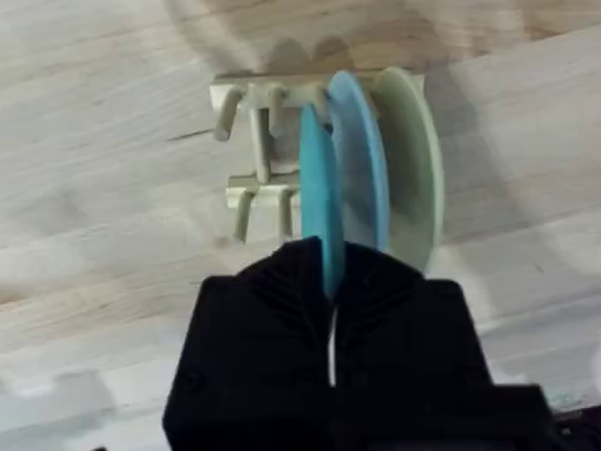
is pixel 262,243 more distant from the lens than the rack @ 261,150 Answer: Yes.
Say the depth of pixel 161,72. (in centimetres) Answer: ~28.1 centimetres.
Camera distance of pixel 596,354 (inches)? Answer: ~16.4 inches.
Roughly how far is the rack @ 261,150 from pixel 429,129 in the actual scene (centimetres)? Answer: ~13.0 centimetres.
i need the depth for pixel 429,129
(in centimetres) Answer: ~19.5 centimetres.
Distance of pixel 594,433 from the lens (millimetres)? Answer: ~462 millimetres.
